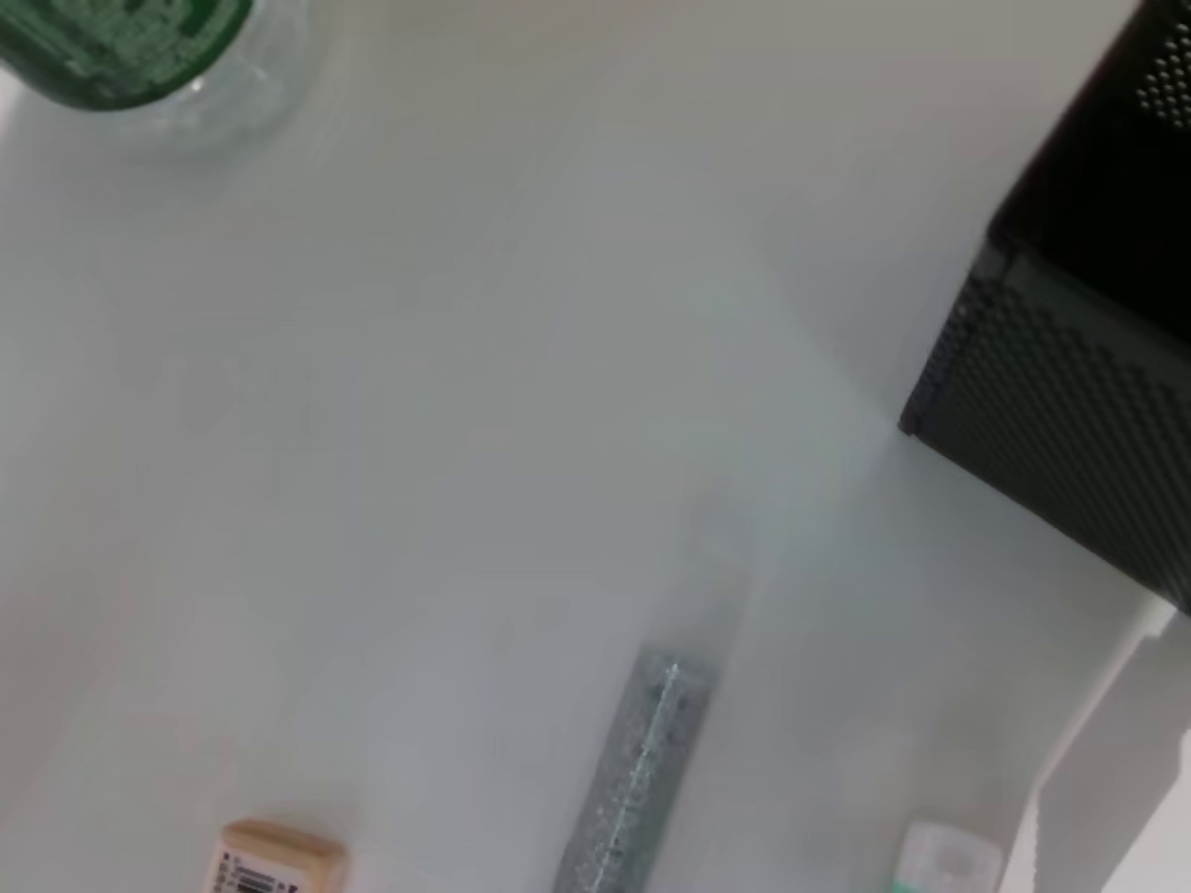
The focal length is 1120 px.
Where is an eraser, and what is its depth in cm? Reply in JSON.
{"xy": [281, 866], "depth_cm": 20.3}
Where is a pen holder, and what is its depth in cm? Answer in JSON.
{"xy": [1080, 356], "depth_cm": 11.4}
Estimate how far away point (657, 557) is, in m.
0.210
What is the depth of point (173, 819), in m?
0.219
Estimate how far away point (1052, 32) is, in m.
0.212
